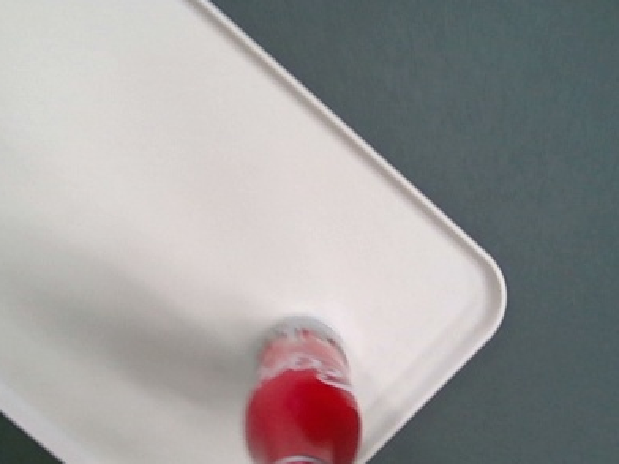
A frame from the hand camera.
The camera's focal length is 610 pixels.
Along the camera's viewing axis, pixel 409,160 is 14 in out.
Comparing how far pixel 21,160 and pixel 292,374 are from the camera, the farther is pixel 21,160.
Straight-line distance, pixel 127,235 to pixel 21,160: 3 in.
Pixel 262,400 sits 10 in from the camera.
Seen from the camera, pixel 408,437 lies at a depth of 14 in.
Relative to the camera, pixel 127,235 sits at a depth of 13 in.
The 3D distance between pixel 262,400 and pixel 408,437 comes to 6 in.
